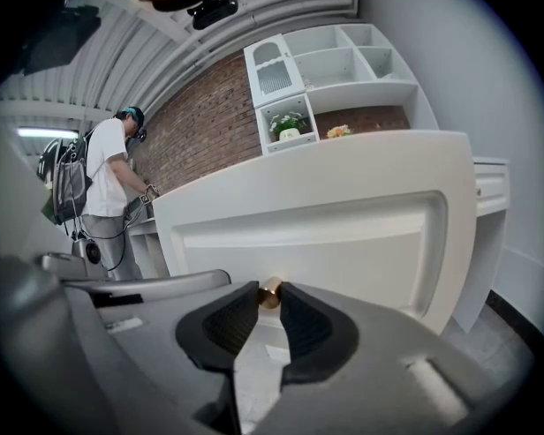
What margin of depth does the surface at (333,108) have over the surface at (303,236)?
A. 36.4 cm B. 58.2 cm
B. 58.2 cm
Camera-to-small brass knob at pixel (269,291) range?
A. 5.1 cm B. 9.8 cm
B. 9.8 cm
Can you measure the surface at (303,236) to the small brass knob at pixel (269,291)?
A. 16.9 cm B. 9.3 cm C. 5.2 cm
C. 5.2 cm
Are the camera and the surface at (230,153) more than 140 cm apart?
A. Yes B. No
B. No
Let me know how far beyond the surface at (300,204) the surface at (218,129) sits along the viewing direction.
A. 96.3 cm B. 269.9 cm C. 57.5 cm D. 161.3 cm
A. 96.3 cm
